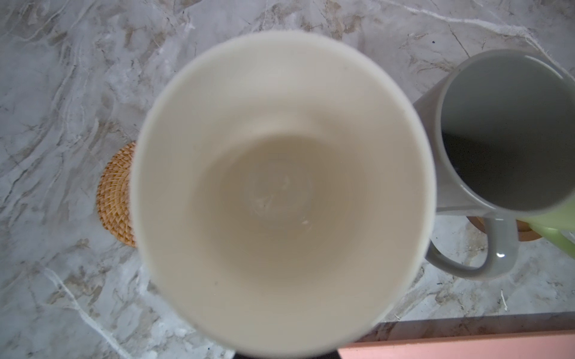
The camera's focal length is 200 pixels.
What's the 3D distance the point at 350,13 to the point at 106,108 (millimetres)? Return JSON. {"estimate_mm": 297}
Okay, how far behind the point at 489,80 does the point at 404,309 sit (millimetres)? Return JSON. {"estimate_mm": 93}
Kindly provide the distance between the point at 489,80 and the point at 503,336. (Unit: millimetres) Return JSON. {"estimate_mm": 231}
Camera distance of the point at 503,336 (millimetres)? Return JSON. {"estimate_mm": 196}
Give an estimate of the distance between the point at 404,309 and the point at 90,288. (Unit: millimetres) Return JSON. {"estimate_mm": 317}
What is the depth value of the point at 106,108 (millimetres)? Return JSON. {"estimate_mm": 222}
